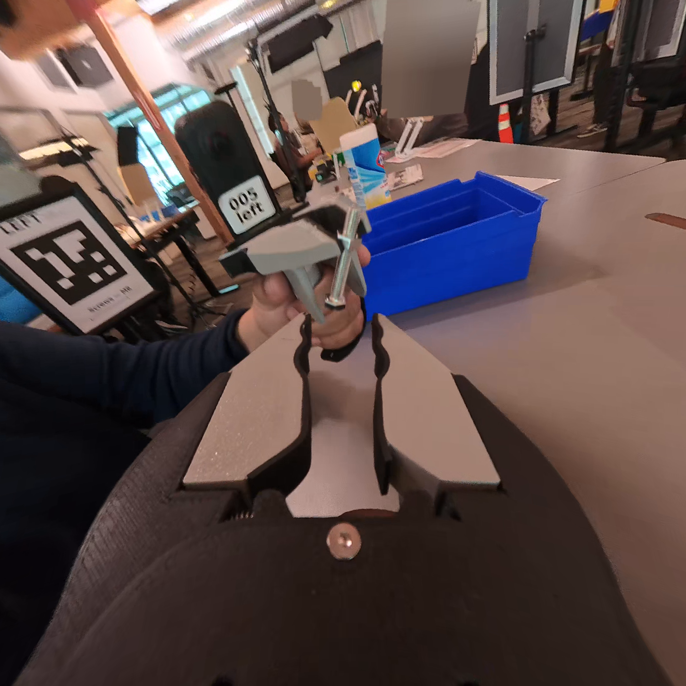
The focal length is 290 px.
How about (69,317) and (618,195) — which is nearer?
(618,195)

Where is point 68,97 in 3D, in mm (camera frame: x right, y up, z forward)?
(-3971, 3563, 4168)

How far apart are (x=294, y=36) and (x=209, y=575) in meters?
1.72

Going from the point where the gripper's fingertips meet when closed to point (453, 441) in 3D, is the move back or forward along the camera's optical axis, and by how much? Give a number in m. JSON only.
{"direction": "back", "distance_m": 0.081}

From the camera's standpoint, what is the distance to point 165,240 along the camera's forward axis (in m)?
2.12

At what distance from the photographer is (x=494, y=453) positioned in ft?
0.23

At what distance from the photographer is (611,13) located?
2.64 m

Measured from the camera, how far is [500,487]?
62mm

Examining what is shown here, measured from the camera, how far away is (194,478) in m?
0.06

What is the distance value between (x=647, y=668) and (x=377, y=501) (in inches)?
8.41

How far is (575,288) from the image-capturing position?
0.34 meters

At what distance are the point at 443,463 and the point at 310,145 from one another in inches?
148.95

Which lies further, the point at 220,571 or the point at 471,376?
the point at 471,376

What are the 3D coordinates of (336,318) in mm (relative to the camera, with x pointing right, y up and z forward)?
(-5, 19, 223)

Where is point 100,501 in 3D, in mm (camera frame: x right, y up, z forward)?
(-255, -167, 302)

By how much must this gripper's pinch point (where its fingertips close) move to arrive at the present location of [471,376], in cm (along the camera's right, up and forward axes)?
(13.4, -4.9, 14.7)

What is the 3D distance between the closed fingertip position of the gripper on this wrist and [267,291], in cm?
5.8

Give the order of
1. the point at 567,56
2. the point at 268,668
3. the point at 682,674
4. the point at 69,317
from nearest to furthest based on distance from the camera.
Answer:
the point at 268,668, the point at 682,674, the point at 69,317, the point at 567,56

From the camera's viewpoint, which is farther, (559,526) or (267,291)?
(267,291)

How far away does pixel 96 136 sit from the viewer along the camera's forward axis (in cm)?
445.2

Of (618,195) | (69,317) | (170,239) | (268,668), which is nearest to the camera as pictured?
(268,668)

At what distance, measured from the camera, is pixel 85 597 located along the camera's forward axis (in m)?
0.05

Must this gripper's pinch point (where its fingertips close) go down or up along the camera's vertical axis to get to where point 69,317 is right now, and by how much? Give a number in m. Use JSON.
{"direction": "up", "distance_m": 0.048}

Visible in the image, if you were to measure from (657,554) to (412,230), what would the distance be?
0.50 m

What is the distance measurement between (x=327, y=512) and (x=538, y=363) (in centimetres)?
24.3

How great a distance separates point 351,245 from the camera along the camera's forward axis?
11.7 cm

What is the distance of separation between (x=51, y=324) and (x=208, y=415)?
152.2 cm
